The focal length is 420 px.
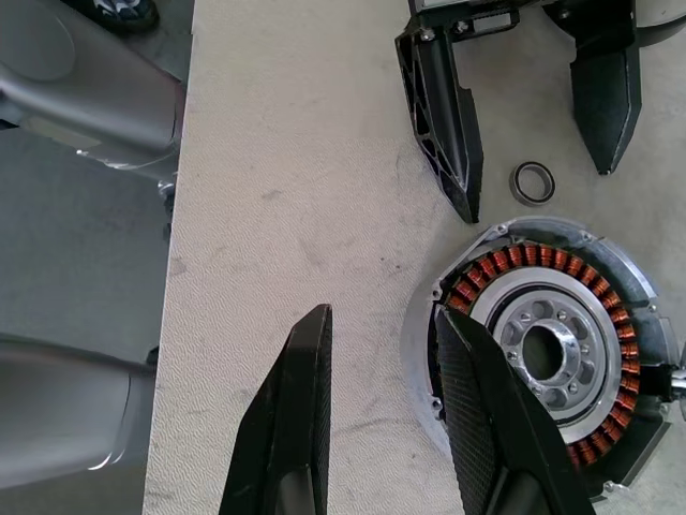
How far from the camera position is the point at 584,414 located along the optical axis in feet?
0.436

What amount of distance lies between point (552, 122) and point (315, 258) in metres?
0.126

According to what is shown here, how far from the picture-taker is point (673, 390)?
5.33 inches

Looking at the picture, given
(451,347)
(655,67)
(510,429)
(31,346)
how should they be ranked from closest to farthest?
(510,429)
(451,347)
(655,67)
(31,346)

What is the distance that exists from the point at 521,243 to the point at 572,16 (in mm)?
116

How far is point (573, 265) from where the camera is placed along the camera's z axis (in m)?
0.146

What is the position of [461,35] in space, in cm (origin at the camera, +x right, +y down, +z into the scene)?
(4.5, -7.9, 15.1)

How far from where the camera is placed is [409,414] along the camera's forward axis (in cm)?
14.9

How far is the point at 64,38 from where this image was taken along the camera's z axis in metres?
0.268

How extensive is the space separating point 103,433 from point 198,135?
23.9cm

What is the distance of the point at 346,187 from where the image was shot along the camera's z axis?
0.165 metres

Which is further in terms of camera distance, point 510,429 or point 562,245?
point 562,245

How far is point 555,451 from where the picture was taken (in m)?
0.062

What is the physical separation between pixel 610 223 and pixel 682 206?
0.042 meters

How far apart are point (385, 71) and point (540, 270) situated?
0.105 meters

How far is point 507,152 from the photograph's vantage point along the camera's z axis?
0.181 m

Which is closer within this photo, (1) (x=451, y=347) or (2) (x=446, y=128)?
(1) (x=451, y=347)

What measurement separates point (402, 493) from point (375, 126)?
0.138 meters

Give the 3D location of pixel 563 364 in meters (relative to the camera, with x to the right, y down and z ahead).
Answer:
(0.076, 0.037, 0.141)

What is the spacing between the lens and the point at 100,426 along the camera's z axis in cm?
28.6

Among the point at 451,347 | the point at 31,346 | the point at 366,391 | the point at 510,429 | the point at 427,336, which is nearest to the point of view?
the point at 510,429

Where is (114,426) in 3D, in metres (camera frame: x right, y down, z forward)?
(-0.157, 0.121, 0.294)

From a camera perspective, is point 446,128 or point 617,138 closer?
point 446,128
